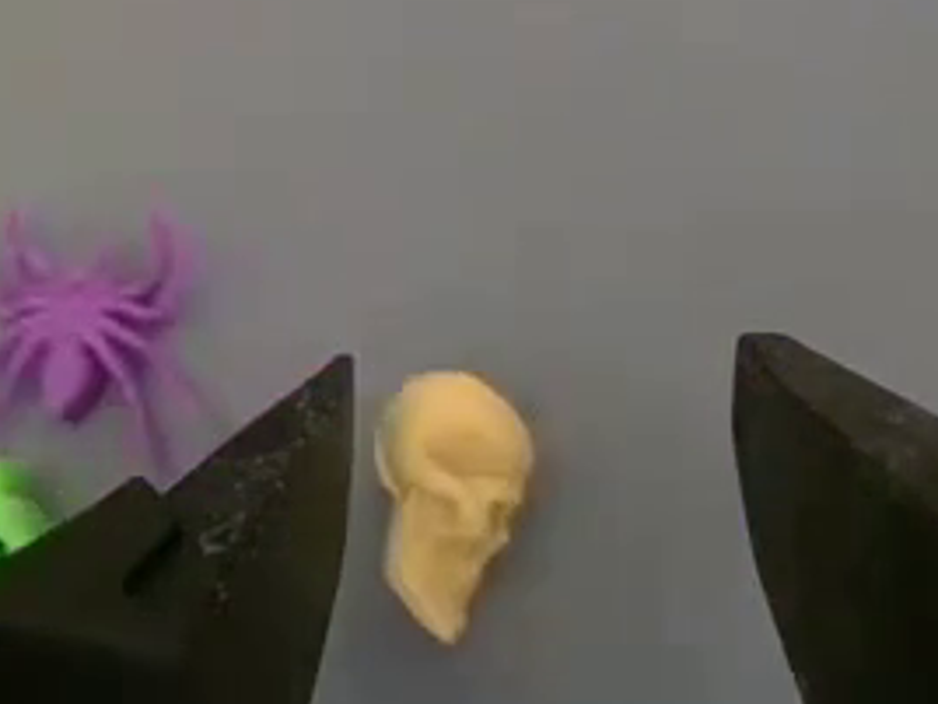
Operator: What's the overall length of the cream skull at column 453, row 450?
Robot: 0.022 m
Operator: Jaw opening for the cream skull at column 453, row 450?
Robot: 0.013 m
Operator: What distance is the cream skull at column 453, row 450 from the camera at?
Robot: 0.110 m
